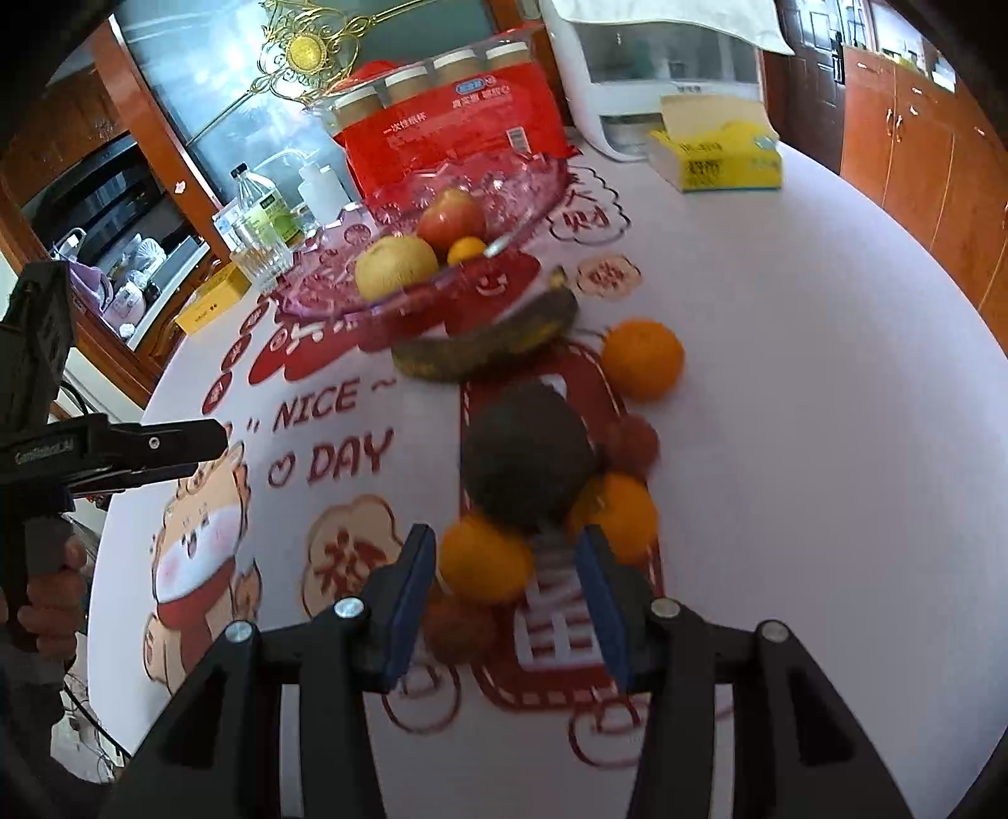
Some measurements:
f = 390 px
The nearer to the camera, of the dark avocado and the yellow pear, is the dark avocado.
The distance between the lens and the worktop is 6 in.
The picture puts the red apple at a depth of 11 in.
